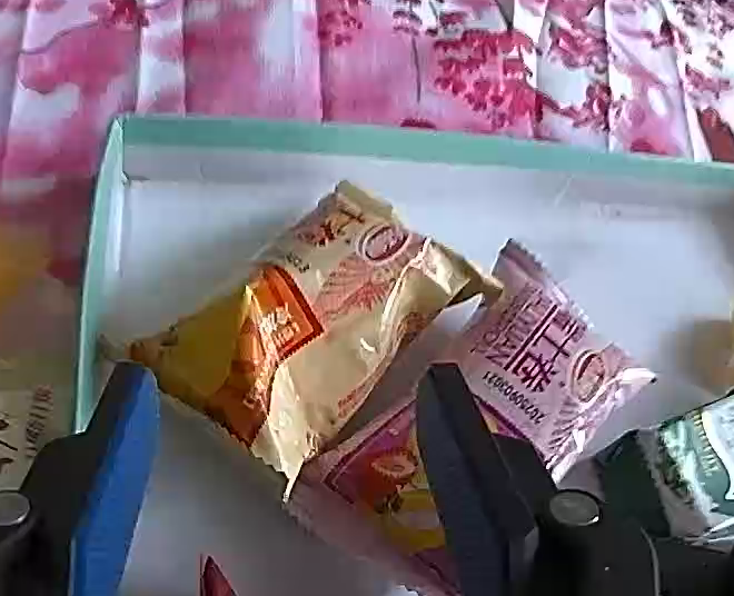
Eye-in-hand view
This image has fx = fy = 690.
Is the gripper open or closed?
It is open.
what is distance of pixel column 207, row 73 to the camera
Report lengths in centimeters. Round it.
24 centimeters
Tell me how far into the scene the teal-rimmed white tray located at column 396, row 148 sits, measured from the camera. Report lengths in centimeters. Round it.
22 centimeters
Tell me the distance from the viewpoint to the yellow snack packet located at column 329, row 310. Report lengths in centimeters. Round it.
17 centimeters
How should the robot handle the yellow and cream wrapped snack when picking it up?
Grip it gently around the middle so the wrapper doesn't tear and the contents aren't crushed.
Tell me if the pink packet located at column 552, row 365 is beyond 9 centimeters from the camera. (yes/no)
Yes
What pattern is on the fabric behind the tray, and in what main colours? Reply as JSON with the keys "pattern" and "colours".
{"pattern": "floral", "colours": ["pink", "white"]}
